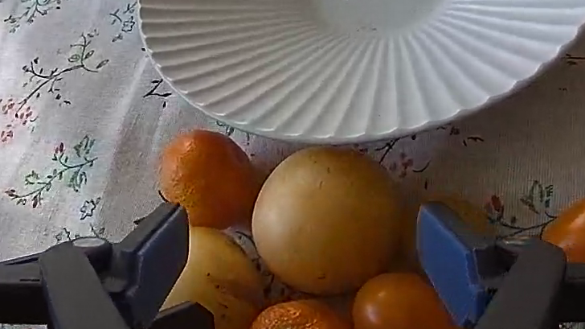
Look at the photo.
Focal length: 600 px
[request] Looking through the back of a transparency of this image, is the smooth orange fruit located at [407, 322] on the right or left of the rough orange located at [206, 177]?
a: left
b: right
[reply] a
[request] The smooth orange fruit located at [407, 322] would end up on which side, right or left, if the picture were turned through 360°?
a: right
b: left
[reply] a
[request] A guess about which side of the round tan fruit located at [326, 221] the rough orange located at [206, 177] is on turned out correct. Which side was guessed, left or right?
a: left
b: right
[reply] a
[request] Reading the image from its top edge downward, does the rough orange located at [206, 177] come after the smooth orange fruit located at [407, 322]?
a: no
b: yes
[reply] a
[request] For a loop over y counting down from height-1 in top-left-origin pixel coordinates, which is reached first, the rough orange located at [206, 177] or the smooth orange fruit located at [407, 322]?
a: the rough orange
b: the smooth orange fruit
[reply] b
